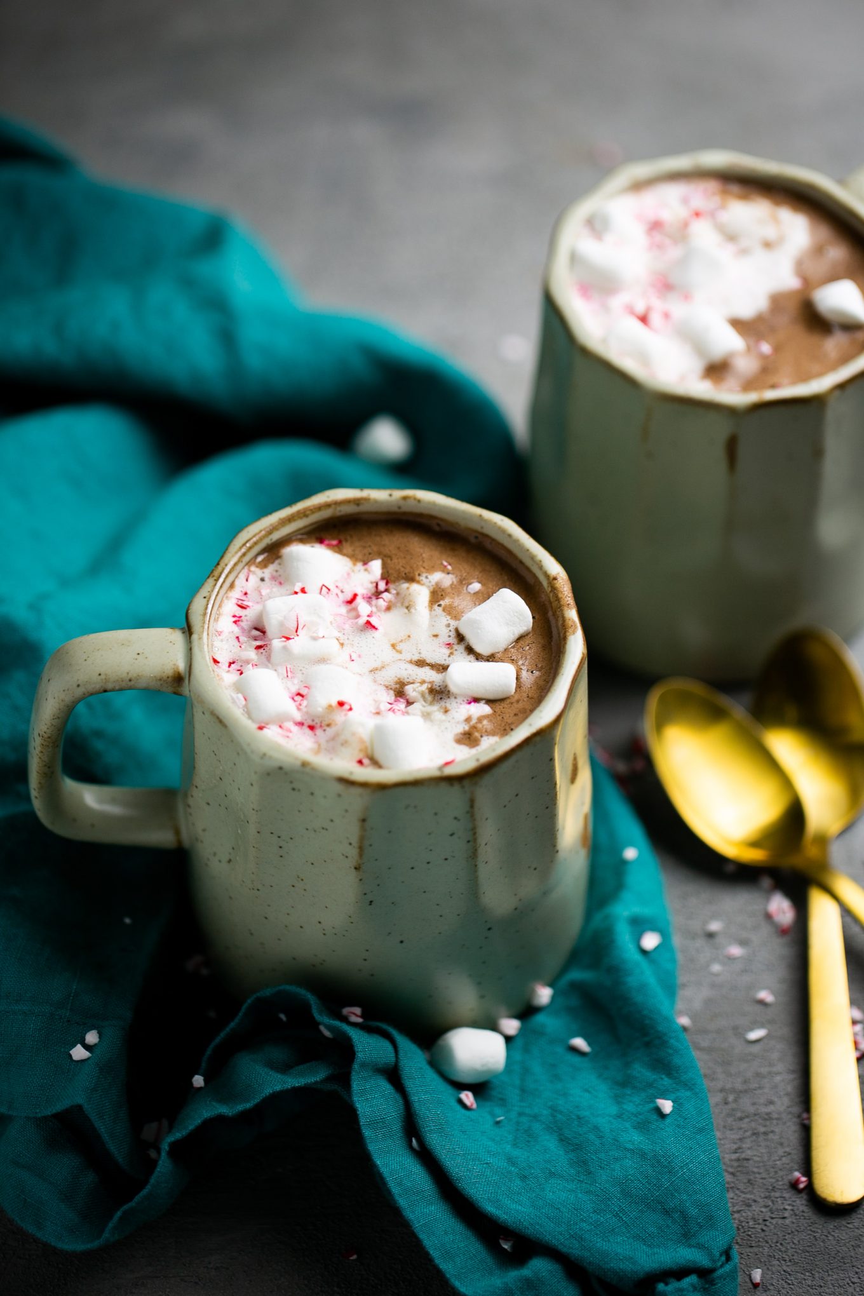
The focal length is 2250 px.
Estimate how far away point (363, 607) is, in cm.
48.3
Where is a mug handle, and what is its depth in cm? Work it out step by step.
Location: (52, 718)
Opposite edges: (96, 840), (112, 630)
Apparent size = √((112 − 96)² + (840 − 630)²) = 211 px
True size ≈ 4.4 cm
Distance = focal length × true size ÷ apparent size = 2250 × 4.4 ÷ 211 = 46.9 cm
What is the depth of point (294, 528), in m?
0.495
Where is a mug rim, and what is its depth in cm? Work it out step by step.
Location: (381, 503)
Opposite edges: (187, 624), (579, 624)
Apparent size = 579 − 187 = 392 px
True size ≈ 8.2 cm
Distance = focal length × true size ÷ apparent size = 2250 × 8.2 ÷ 392 = 47.1 cm
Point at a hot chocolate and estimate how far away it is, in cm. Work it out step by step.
Location: (385, 643)
Opposite edges: (211, 640), (558, 648)
Apparent size = √((558 − 211)² + (648 − 640)²) = 347 px
True size ≈ 7.3 cm
Distance = focal length × true size ÷ apparent size = 2250 × 7.3 ÷ 347 = 47.3 cm
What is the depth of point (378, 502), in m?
0.498
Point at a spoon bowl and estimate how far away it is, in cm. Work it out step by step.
Location: (723, 774)
Opposite edges: (657, 685), (785, 858)
Apparent size = √((785 − 657)² + (858 − 685)²) = 215 px
True size ≈ 5.4 cm
Distance = focal length × true size ÷ apparent size = 2250 × 5.4 ÷ 215 = 56.5 cm
